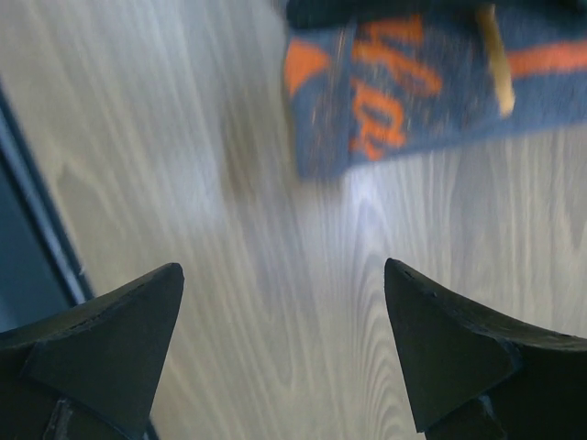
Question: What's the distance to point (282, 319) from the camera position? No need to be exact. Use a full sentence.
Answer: Point (282, 319) has a depth from the camera of 25 centimetres.

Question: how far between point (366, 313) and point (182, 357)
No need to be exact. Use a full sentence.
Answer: From point (366, 313) to point (182, 357) it is 14 centimetres.

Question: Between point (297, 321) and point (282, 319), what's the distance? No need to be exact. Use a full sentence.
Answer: The actual distance between point (297, 321) and point (282, 319) is close to 1 centimetre.

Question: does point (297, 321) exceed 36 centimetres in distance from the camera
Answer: no

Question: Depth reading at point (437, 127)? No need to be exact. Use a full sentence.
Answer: The range from the camera to point (437, 127) is 20 centimetres.

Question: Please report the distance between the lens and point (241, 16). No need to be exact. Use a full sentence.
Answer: The distance from the camera to point (241, 16) is 19 centimetres.

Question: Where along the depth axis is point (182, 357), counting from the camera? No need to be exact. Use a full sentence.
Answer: The range from the camera to point (182, 357) is 26 centimetres.

